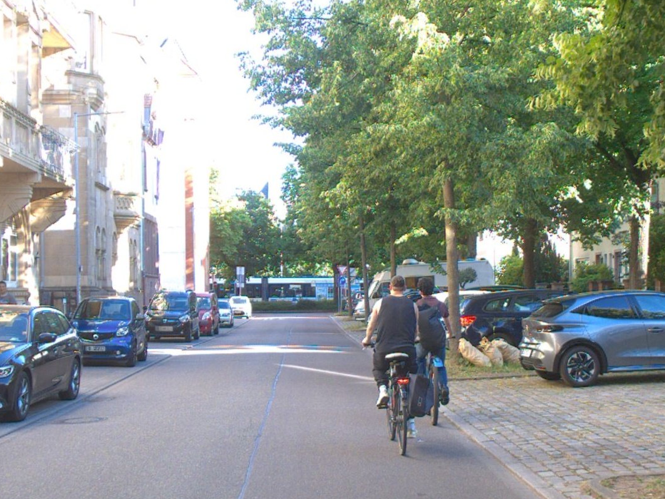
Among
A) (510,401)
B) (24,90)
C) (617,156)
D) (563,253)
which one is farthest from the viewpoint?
(563,253)

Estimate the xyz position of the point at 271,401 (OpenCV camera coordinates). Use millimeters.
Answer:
(-947, 2241, 15631)

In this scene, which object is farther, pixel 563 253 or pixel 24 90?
pixel 563 253

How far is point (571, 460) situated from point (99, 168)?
30.0 metres

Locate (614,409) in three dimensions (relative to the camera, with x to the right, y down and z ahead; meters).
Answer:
(3.66, 1.97, 13.08)

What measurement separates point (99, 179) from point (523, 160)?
2375 cm

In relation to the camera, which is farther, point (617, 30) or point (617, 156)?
point (617, 156)

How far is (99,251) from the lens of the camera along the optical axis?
120 feet

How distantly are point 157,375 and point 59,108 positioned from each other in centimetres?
1621

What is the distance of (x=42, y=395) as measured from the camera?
14.2 metres

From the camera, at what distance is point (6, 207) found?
23.6 m

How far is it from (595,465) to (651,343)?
24.1ft

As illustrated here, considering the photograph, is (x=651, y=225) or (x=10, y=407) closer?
(x=10, y=407)

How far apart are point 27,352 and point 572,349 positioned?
27.6 feet

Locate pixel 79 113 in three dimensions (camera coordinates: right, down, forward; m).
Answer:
(-8.73, -4.47, 34.94)

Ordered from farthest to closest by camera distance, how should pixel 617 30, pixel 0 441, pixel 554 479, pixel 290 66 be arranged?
pixel 290 66, pixel 0 441, pixel 617 30, pixel 554 479

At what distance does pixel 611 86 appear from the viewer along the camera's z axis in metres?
9.60

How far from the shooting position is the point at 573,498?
7.79 m

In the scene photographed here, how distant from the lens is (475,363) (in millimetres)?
19279

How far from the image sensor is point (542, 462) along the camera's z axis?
9427 mm

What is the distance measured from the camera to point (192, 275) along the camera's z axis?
231 ft

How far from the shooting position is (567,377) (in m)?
15.9

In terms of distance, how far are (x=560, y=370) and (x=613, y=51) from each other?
24.7 ft
